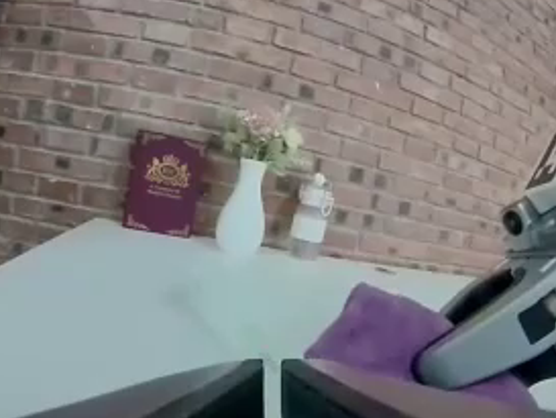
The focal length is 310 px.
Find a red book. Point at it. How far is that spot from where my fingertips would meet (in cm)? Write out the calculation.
Where the fingertips would meet: pixel (288, 351), depth ≈ 11.0 cm
Red book: pixel (168, 168), depth ≈ 66.5 cm
Ahead = object depth − fingertip depth = 66.5 − 11.0 = 55.5 cm
Right of the fingertips ≈ -23.0 cm
Down from the fingertips ≈ -14.8 cm
Straight-line distance = √(ahead² + right² + down²) = √(55.5² + (-23.0)² + (-14.8)²) = 61.9 cm
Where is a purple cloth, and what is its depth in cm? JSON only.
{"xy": [379, 331], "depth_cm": 17.3}
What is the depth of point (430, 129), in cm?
83.9
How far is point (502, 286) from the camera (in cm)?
18.0
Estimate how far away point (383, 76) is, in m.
0.78
